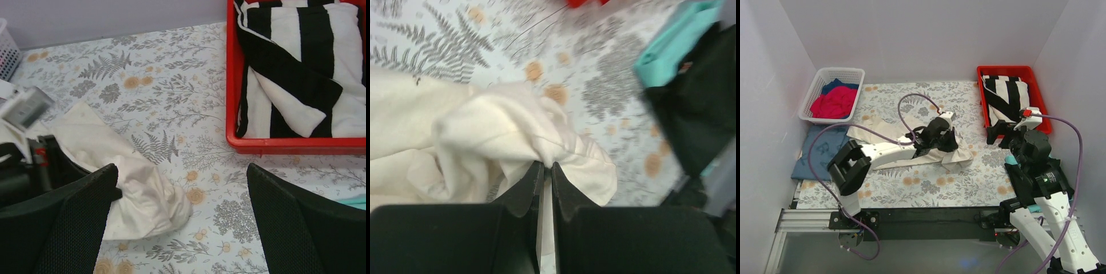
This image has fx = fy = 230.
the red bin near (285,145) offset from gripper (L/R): right by 6.1 inches
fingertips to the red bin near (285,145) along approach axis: 5.0 inches
